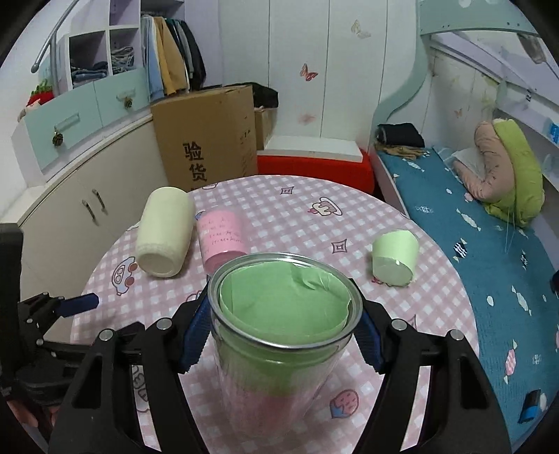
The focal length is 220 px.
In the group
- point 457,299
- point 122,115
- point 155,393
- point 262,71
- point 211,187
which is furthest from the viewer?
point 262,71

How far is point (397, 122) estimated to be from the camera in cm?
128.5

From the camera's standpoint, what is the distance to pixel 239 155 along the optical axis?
0.962 metres

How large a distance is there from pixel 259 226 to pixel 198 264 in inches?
4.20

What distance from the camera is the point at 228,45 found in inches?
42.63

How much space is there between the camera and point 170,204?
252mm

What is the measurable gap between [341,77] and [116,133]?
1384 millimetres

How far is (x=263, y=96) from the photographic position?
1156 mm

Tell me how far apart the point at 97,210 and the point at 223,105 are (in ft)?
2.219

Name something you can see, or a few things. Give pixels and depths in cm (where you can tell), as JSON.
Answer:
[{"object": "pink cup", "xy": [222, 234], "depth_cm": 23.3}, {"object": "cardboard box", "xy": [209, 140], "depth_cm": 89.9}, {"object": "small green cup", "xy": [395, 257], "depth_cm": 21.0}, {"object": "cream cup", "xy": [163, 233], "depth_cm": 22.4}, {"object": "clear cup", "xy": [279, 345]}]

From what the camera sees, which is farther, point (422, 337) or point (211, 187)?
point (211, 187)

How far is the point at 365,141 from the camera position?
1.461 meters

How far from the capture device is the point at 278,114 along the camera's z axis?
4.687 ft

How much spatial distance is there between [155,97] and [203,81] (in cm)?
46.4

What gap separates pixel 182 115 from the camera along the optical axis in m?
0.816

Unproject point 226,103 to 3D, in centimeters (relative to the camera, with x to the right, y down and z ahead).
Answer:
(-21.9, -51.1, 76.8)

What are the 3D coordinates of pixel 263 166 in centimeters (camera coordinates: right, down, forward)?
(-10.2, -38.8, 132.2)

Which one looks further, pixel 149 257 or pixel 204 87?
pixel 204 87
